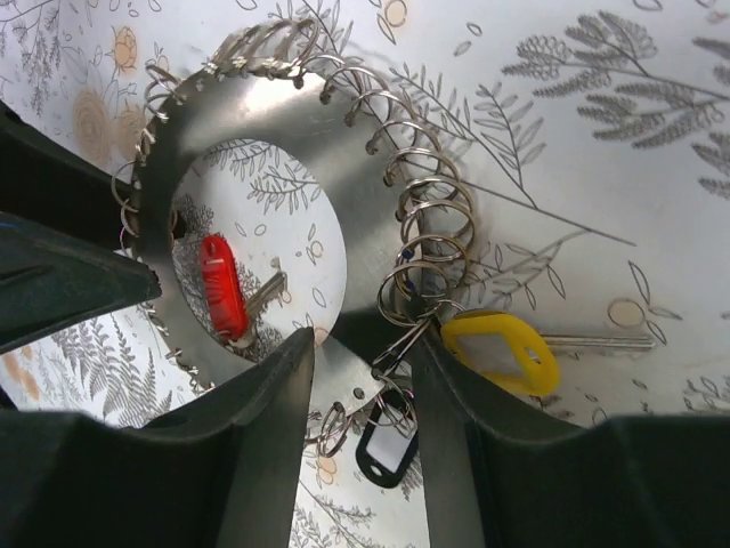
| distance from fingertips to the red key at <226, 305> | 3 inches. |
